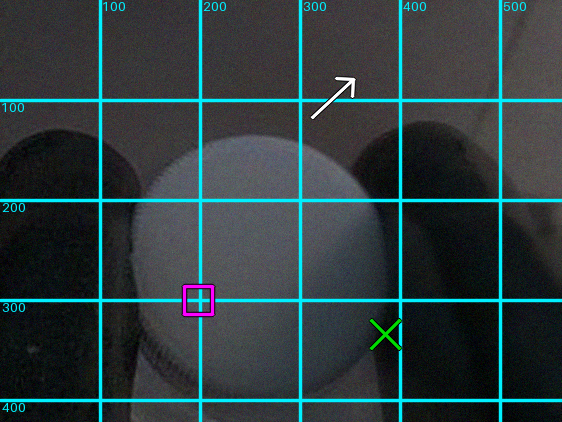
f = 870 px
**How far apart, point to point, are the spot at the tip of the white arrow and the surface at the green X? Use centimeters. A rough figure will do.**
57cm

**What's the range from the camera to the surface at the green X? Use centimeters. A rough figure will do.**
9cm

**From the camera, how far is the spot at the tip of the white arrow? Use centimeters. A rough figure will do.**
65cm

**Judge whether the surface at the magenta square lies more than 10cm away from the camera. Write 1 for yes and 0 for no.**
0

